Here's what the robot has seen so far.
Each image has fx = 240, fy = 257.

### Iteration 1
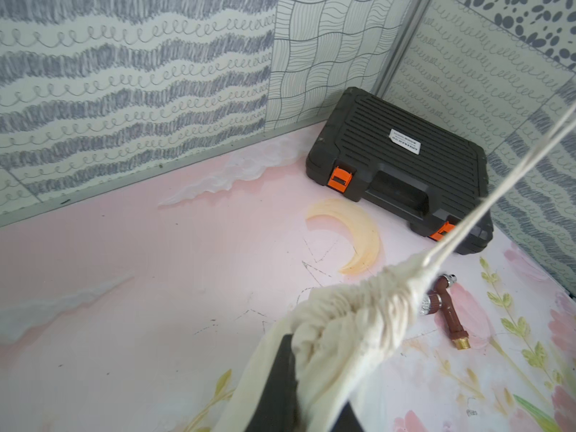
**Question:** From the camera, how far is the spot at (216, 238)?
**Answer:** Roughly 41.6 centimetres.

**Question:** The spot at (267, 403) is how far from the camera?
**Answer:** Roughly 6.5 centimetres.

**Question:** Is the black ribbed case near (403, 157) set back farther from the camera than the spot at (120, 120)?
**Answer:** Yep.


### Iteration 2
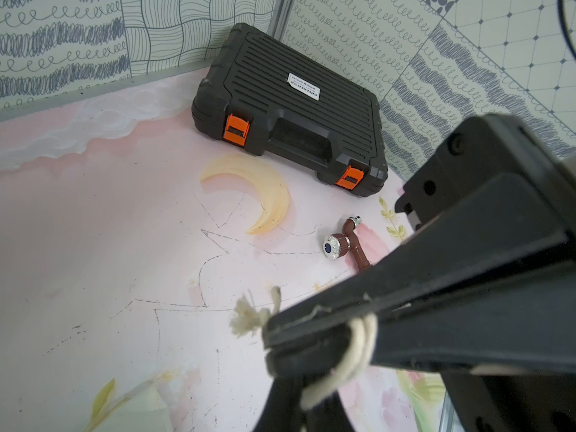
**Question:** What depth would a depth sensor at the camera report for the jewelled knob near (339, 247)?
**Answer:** Roughly 39.1 centimetres.

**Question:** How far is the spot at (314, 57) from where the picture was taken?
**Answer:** Roughly 65.4 centimetres.

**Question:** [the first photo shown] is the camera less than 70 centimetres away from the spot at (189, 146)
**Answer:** Yep.

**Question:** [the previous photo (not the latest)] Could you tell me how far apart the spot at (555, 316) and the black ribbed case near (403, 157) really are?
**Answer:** Roughly 41.1 centimetres.

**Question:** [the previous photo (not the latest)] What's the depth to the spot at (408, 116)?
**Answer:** Roughly 55.9 centimetres.

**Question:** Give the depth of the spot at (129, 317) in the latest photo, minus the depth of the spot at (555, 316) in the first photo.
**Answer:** -15.4 centimetres.

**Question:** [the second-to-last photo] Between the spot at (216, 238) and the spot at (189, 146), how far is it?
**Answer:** Roughly 20.1 centimetres.

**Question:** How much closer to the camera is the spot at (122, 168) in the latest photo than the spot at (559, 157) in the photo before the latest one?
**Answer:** 9.5 centimetres.

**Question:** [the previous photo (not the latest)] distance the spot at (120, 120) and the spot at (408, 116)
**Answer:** Roughly 58.0 centimetres.

